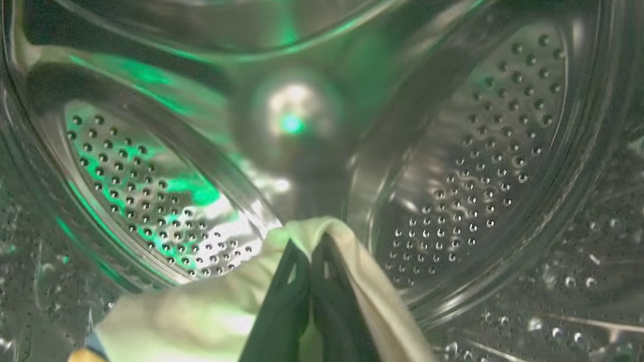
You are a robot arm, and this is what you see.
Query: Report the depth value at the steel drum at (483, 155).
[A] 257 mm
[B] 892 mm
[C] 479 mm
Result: [A] 257 mm
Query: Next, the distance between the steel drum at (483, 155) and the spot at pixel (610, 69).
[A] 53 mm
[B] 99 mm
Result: [B] 99 mm
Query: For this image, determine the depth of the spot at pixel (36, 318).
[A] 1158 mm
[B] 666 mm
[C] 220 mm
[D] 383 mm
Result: [C] 220 mm
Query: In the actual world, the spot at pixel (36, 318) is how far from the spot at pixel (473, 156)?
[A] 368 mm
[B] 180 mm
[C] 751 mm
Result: [A] 368 mm
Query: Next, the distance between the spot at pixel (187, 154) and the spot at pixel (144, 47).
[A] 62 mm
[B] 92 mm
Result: [B] 92 mm
